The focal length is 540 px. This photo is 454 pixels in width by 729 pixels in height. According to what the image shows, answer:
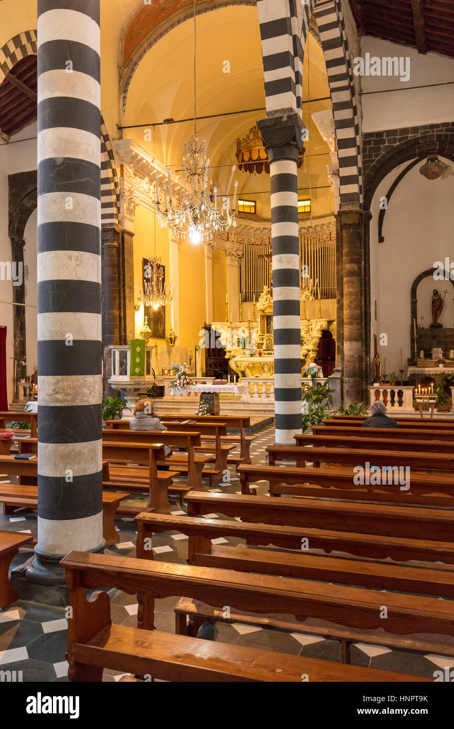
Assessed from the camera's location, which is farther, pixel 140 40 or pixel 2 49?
pixel 140 40

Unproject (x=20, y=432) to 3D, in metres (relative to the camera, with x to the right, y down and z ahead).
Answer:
(-4.01, 1.33, 10.53)

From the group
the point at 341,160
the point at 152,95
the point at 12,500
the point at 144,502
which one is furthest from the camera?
the point at 152,95

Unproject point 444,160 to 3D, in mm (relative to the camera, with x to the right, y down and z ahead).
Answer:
(6247, -5856, 15555)

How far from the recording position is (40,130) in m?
3.53

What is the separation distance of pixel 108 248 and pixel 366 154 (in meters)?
6.72

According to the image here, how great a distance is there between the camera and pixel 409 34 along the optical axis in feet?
40.5

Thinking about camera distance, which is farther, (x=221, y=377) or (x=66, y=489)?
(x=221, y=377)

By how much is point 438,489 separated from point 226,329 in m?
16.0

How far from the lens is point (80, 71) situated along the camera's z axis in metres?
3.45

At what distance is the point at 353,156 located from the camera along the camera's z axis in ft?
40.3

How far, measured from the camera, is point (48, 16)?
344cm

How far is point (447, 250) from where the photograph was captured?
16.5 m

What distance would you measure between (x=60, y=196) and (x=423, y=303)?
49.3 feet

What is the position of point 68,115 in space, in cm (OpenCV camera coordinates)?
(-100, -157, 341)

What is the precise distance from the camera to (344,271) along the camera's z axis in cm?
1257

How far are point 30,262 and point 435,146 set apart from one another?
11173 millimetres

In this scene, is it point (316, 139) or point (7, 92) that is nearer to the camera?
point (7, 92)

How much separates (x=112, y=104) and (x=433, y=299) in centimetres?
1058

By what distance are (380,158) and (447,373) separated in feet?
19.2

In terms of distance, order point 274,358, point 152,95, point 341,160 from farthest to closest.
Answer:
point 152,95, point 341,160, point 274,358

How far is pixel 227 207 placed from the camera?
31.0ft

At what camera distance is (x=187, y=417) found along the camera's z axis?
7.71 metres
